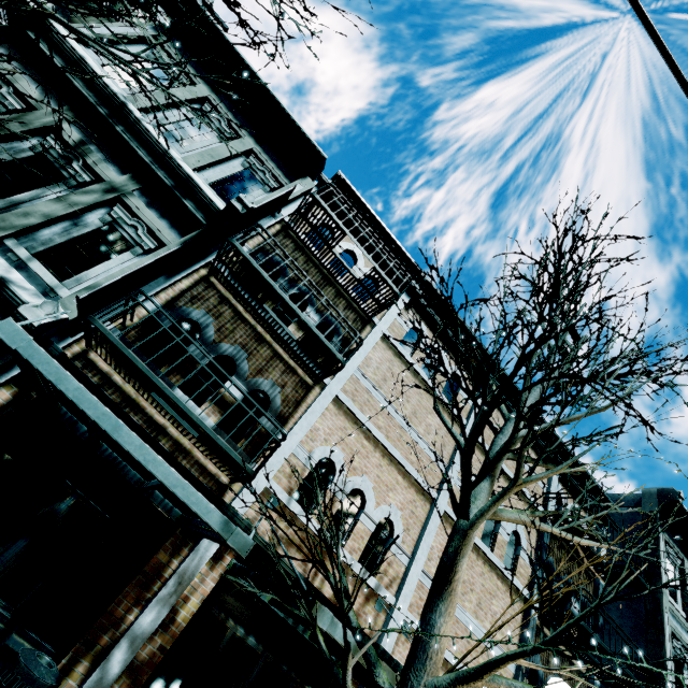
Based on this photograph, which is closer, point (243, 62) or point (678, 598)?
point (243, 62)

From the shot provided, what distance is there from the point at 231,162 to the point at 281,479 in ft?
24.9

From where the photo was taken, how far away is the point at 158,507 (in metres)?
5.51

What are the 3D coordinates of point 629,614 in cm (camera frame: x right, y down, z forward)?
(936, 887, 1128)

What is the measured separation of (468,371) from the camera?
11188mm

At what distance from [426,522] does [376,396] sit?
10.4 ft

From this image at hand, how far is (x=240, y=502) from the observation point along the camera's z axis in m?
6.03

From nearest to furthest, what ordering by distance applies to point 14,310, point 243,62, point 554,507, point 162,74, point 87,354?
1. point 14,310
2. point 87,354
3. point 162,74
4. point 243,62
5. point 554,507

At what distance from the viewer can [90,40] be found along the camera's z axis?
4.12m

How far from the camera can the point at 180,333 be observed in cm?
676

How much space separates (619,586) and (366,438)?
619 cm

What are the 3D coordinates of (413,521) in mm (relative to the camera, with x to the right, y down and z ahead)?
(1625, 4170, 8062)

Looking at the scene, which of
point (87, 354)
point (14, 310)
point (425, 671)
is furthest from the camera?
point (87, 354)

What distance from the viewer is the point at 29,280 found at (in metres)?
5.50

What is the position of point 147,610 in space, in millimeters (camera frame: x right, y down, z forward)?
(-2796, 3792, 4902)

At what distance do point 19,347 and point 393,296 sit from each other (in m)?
7.01

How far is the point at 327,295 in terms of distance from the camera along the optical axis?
8.98m

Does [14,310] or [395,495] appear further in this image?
[395,495]

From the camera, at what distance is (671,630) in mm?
10680

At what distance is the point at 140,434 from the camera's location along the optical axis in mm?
5539

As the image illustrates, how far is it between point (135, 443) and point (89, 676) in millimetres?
3855

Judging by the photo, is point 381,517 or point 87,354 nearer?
point 87,354

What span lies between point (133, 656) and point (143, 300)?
5.37 meters
